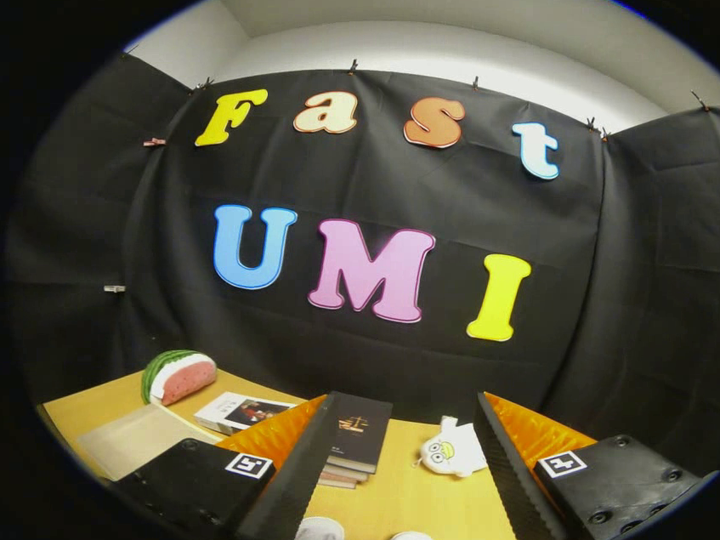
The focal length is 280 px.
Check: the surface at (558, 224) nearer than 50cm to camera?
no
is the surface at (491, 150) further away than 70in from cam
no
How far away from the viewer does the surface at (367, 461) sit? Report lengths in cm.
~37.6cm
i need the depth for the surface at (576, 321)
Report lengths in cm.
~73.0cm
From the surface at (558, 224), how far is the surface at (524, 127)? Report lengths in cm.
~43.2cm
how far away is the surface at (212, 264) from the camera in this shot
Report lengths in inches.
~35.2in
